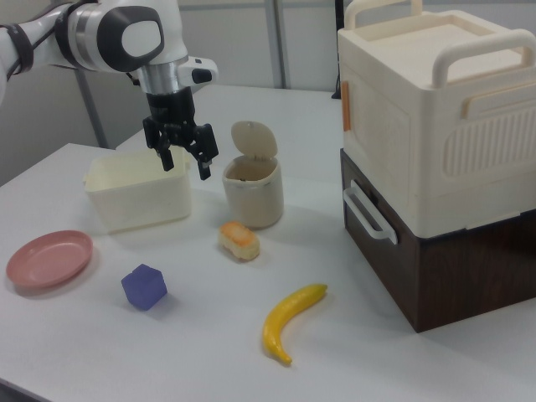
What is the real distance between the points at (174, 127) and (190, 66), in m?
0.117
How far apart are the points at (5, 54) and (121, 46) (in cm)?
15.3
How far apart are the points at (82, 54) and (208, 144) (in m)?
0.244
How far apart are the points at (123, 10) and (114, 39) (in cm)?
4.6
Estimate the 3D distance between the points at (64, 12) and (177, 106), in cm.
21.2
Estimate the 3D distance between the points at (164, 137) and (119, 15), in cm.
24.5
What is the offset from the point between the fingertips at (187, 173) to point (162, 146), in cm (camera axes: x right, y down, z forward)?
-4.1, -4.7, -2.4
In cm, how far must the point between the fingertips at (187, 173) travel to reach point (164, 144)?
6.8
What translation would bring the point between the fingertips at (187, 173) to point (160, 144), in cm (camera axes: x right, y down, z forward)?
-4.4, -5.1, -2.5
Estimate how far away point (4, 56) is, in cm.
68.0
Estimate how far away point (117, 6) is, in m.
0.703
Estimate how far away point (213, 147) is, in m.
0.875
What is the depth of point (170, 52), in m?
0.791
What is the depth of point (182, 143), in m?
0.878
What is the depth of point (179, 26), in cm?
79.3
